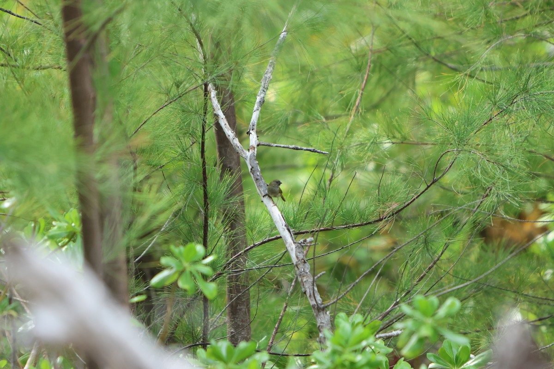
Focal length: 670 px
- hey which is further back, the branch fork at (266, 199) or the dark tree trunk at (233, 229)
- Between the branch fork at (266, 199) and the dark tree trunk at (233, 229), the object deeper in the scene is the dark tree trunk.
